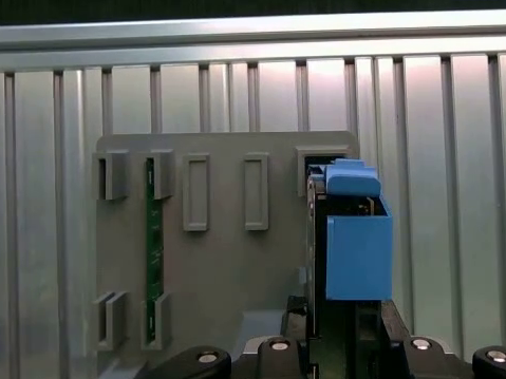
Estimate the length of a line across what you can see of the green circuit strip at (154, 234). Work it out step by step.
Physical size ≈ 12.5 cm
Opposite edges: (154, 172), (154, 338)
Size in pixels = 338 − 172 = 166 px
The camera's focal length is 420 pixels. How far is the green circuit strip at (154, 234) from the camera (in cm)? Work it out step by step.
Depth = focal length × physical size / size in pixels = 420 × 12.5 / 166 = 31.6 cm
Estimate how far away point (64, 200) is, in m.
0.333
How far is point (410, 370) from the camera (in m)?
0.096
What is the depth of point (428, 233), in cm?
34.1
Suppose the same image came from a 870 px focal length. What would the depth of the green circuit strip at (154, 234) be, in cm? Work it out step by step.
Depth = focal length × physical size / size in pixels = 870 × 12.5 / 166 = 65.5 cm
